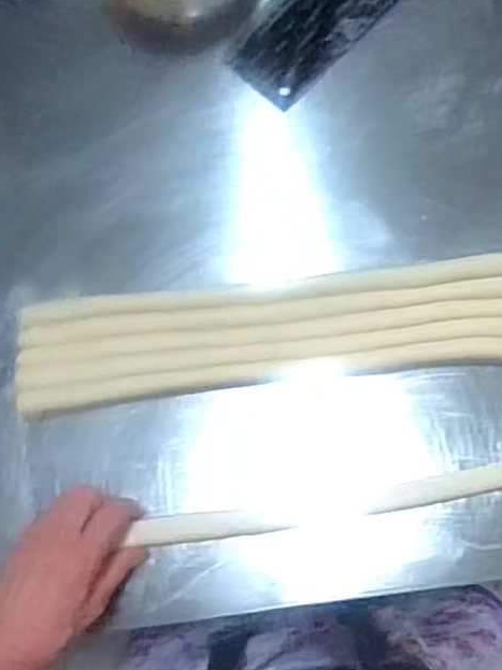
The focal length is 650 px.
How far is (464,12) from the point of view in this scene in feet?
2.067

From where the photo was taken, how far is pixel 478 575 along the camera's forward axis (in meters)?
0.494

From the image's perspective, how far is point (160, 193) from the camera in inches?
23.94

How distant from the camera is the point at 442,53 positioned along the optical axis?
0.620 metres

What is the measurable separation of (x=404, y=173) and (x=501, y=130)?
0.092 metres

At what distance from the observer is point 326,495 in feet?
1.752

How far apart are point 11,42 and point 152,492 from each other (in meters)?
0.430

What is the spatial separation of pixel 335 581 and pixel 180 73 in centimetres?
46.9

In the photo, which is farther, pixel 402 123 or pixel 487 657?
pixel 402 123

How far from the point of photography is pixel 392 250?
1.894 ft

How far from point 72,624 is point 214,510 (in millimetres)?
142

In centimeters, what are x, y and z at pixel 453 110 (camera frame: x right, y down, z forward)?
(18.4, -20.1, 60.1)

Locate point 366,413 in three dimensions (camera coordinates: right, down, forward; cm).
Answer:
(9.8, 6.7, 54.1)

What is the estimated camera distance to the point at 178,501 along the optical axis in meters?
0.532

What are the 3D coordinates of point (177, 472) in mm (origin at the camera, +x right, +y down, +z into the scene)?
(-59, 115, 537)

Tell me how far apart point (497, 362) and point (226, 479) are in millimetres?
245

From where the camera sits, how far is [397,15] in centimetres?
62.8

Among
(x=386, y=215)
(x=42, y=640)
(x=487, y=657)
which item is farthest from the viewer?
(x=386, y=215)

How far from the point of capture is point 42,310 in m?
0.547

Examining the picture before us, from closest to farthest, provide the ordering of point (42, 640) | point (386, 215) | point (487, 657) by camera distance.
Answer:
point (42, 640)
point (487, 657)
point (386, 215)

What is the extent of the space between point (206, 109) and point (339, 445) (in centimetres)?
32.4

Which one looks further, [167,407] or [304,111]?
[304,111]
